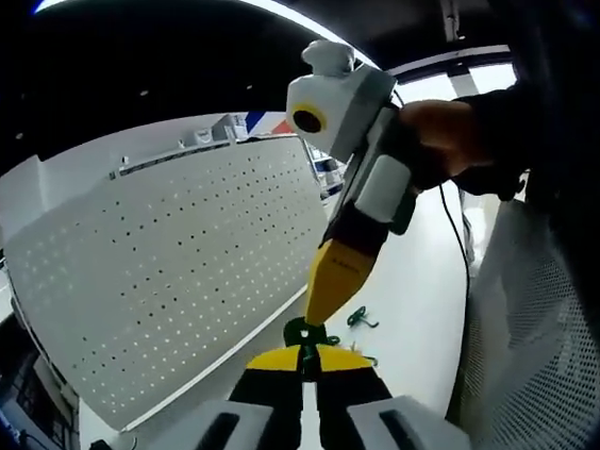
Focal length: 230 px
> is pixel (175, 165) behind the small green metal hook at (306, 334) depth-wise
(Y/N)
Y
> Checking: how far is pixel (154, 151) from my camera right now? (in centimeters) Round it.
Approx. 242 centimeters
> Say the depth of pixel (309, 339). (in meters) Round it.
Approx. 0.11 meters
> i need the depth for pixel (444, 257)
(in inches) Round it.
Approx. 17 inches
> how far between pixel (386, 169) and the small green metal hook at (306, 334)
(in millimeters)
Approx. 96 millimeters
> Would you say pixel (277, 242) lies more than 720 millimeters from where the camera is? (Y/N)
N
